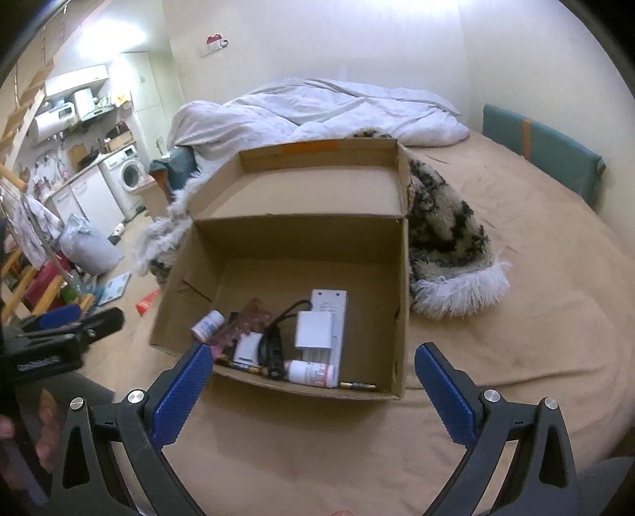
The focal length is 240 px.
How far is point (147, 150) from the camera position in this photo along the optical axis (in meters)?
2.25

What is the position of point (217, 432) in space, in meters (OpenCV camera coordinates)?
(-0.118, 0.188, 0.230)

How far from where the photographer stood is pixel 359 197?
0.919 feet

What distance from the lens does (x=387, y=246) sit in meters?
0.29

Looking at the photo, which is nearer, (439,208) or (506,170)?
(439,208)

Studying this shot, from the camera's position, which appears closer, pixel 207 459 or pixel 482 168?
pixel 207 459

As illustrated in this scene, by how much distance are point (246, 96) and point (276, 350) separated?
4.924 ft

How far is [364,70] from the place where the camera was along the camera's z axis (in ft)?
3.87

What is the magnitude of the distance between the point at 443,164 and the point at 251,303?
0.80 meters

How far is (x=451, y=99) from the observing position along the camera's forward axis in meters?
1.20

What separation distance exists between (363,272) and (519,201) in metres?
0.58

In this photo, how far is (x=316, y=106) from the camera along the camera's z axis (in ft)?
3.46

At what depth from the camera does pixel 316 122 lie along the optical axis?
1.00 meters

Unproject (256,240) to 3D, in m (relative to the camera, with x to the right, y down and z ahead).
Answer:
(-0.083, -0.047, 0.330)

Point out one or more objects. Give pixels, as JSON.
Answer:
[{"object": "cardboard box", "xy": [401, 302]}]

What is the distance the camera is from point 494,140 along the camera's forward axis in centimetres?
96.2

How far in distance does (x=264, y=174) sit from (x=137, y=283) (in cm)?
136.6

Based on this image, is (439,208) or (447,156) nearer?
(439,208)
